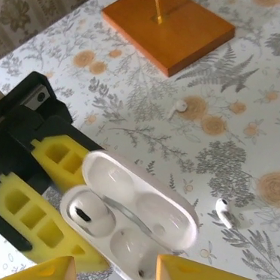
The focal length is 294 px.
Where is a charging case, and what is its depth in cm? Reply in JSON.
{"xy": [129, 251], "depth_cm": 12.7}
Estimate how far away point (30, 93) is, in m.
0.175
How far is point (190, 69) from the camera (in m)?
0.425
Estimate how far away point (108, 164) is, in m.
0.132
